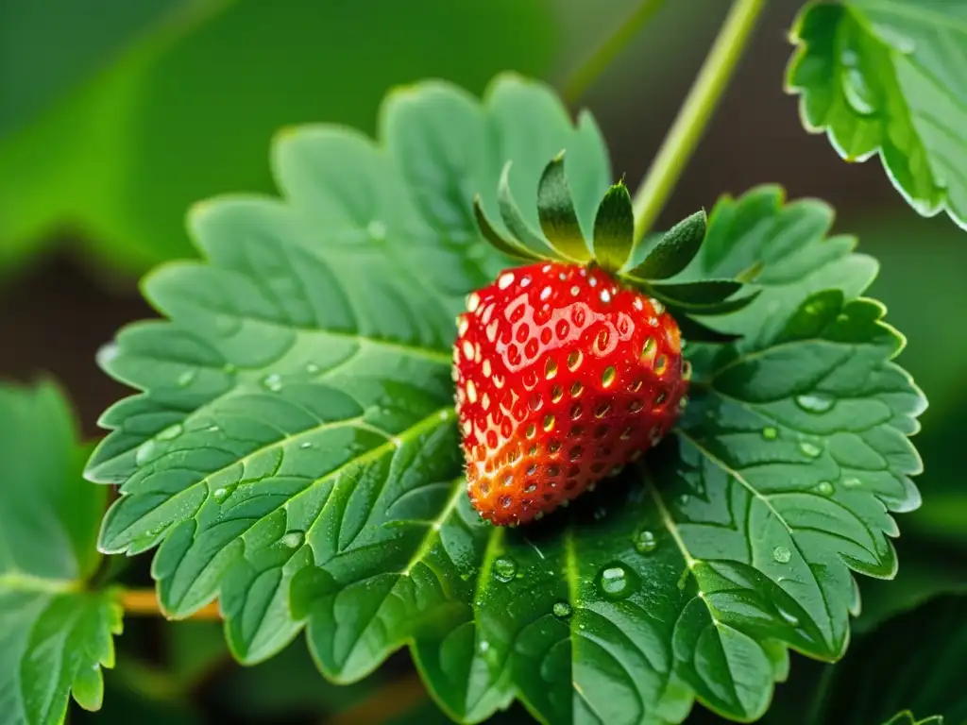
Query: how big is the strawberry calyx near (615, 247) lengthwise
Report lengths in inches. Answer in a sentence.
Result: In the real world, the longest dimension of the strawberry calyx near (615, 247) is about 1.2 in.
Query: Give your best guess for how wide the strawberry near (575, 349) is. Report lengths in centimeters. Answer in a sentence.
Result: The real-world width of the strawberry near (575, 349) is close to 2.4 cm.
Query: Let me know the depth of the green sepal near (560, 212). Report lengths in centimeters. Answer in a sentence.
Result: From the viewpoint of this photo, the green sepal near (560, 212) is 15.7 cm away.
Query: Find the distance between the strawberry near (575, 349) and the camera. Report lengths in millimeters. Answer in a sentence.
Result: From the viewpoint of this photo, the strawberry near (575, 349) is 154 mm away.
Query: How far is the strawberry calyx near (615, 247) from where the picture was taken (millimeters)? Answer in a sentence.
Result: Along the camera's viewing axis, the strawberry calyx near (615, 247) is 157 mm out.
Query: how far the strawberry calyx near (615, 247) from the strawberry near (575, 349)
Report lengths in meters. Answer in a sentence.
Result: The distance of the strawberry calyx near (615, 247) from the strawberry near (575, 349) is about 0.012 m.
